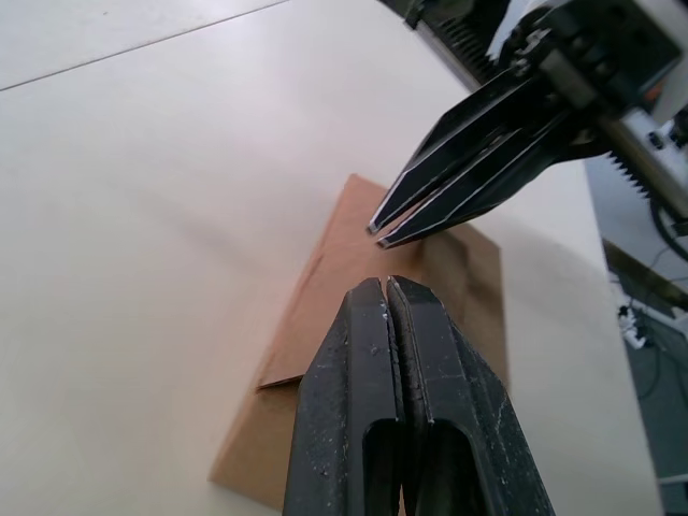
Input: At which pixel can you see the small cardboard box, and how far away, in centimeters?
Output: (296, 342), 10.8 cm
